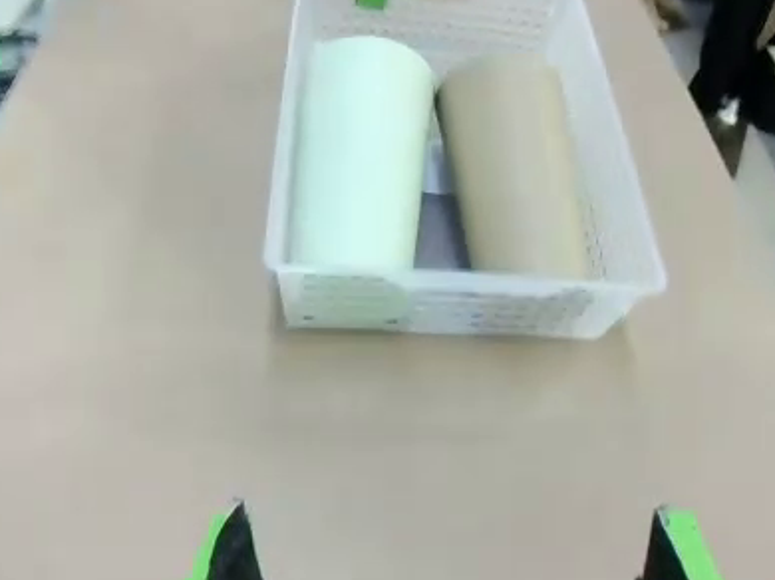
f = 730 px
* **width (the mint cup at [358, 153]):** 73 millimetres
* **distance camera to the basket:** 383 millimetres
* **the tan cup at [517, 163] depth (from camera):** 407 millimetres
